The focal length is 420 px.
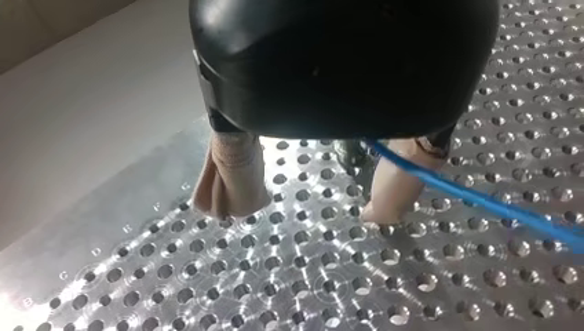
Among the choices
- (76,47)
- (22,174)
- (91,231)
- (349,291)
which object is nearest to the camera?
(349,291)

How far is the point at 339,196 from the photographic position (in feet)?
0.749

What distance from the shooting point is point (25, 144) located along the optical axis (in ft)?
4.987

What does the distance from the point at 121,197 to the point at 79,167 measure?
1278 millimetres

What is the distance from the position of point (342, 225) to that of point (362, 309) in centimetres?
4.6

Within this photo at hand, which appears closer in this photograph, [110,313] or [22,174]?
[110,313]

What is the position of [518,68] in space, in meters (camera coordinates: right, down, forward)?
(0.143, -0.071, 0.271)

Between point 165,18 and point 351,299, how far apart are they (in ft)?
6.969

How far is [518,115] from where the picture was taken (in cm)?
24.5

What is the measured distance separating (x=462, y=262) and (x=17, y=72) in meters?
2.282

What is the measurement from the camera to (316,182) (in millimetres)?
238

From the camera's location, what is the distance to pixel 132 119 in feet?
4.972

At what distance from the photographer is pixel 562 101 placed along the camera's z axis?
9.62 inches

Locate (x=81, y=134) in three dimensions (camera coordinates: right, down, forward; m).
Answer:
(-0.768, -0.157, 1.502)

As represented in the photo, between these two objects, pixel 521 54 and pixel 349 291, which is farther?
pixel 521 54

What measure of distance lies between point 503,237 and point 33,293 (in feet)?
0.784

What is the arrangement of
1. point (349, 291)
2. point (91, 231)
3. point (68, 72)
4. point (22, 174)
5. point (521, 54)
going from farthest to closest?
point (68, 72) > point (22, 174) > point (521, 54) > point (91, 231) > point (349, 291)

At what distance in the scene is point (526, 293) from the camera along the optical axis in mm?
175

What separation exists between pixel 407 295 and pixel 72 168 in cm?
143.2

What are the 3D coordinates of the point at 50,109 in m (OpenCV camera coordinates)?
(-0.968, -0.270, 1.650)

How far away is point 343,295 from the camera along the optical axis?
0.623 feet

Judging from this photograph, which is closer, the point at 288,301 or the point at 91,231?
the point at 288,301

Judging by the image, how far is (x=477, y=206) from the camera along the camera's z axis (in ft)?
0.681
